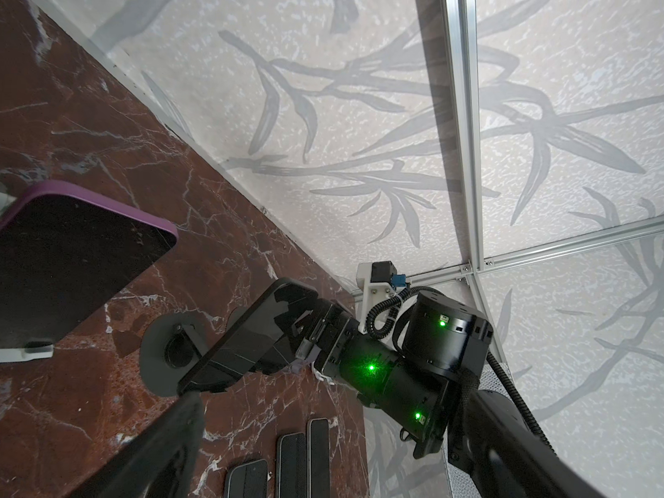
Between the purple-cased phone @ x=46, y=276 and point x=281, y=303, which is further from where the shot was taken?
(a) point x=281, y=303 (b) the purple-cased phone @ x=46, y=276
a
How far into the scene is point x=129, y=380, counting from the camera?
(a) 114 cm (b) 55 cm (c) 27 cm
c
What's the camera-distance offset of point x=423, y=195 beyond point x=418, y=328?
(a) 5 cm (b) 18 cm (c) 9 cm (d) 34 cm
d
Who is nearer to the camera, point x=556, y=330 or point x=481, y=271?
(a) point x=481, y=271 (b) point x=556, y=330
b
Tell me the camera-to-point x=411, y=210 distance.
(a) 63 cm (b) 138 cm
a
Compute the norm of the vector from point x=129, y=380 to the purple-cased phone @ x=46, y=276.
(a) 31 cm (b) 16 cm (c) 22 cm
b
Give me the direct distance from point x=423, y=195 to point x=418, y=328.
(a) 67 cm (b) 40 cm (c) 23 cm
b
